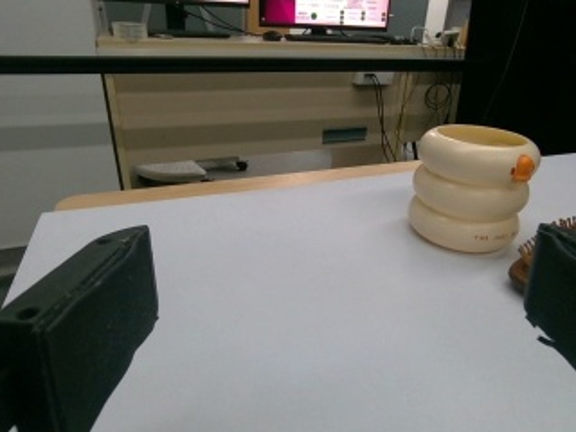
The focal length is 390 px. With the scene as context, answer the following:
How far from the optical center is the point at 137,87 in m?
1.323

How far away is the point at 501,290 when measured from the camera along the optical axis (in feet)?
1.007

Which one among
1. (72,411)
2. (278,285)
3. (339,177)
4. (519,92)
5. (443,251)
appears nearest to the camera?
(72,411)

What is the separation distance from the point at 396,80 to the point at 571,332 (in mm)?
1706

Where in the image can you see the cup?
[472,188]

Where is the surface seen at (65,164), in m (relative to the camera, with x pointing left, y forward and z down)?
(0.747, 1.326, -0.173)

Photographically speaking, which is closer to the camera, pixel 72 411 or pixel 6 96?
pixel 72 411

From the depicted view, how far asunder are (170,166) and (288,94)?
0.822m

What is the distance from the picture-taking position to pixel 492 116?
1.425 m

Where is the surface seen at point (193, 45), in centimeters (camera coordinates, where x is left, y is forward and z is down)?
(31.1, 129.3, -56.2)

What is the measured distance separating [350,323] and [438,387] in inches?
2.72

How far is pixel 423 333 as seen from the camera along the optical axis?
0.261 meters

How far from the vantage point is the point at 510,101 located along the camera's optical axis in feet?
4.643

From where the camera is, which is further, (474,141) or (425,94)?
(425,94)

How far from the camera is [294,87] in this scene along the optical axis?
1.503 m

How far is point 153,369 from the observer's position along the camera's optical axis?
0.753 feet

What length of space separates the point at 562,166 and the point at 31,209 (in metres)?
1.507

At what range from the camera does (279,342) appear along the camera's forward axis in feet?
0.824
